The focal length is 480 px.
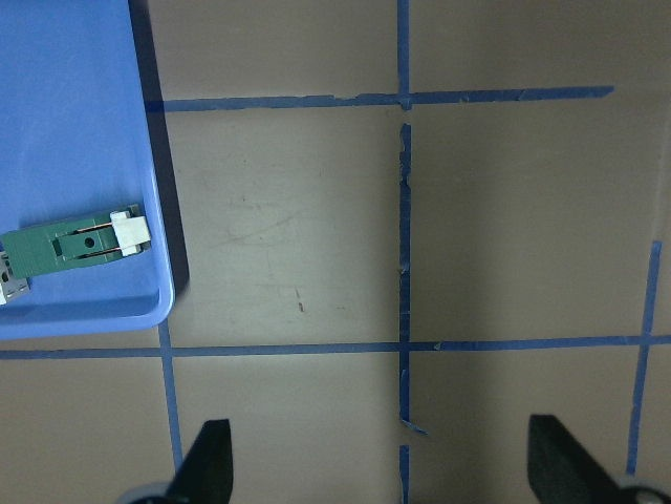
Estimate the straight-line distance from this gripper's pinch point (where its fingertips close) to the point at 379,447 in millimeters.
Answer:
386

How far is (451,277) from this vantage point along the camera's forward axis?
18.50 inches

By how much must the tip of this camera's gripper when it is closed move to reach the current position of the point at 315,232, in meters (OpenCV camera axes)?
(-0.036, -0.076, 0.301)

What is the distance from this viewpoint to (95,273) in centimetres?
47.1

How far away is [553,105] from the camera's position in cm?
43.2

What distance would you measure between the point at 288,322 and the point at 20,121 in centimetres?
30.8

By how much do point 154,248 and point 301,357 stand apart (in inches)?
6.98

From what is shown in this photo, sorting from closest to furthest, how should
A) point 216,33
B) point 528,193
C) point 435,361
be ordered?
point 216,33 < point 528,193 < point 435,361

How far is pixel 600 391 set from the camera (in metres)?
0.497

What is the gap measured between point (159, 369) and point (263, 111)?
27.8cm

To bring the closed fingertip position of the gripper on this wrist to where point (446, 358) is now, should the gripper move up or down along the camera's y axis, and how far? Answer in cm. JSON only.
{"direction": "down", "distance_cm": 5.0}

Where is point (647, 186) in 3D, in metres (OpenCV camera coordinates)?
(0.284, -0.060, 0.448)

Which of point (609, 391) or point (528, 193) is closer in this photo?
point (528, 193)

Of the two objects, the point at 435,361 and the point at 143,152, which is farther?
the point at 435,361

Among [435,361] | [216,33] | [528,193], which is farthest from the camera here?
[435,361]

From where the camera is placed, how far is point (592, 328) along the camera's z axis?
48.1cm

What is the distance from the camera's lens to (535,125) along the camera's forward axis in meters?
0.436

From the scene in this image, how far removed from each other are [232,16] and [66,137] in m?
0.186

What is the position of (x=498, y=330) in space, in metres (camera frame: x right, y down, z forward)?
(0.157, 0.079, 0.482)

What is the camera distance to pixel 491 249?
18.22 inches

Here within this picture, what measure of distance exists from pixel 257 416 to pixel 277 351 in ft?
0.253

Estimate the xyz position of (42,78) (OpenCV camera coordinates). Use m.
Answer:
(-0.265, -0.154, 0.430)

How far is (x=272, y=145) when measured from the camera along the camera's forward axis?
1.452 feet

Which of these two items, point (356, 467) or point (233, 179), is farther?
point (356, 467)

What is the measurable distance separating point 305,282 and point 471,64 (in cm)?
24.9

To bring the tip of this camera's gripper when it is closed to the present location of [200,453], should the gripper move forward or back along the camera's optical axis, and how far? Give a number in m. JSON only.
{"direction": "back", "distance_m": 0.035}

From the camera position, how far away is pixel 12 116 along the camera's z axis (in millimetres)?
437
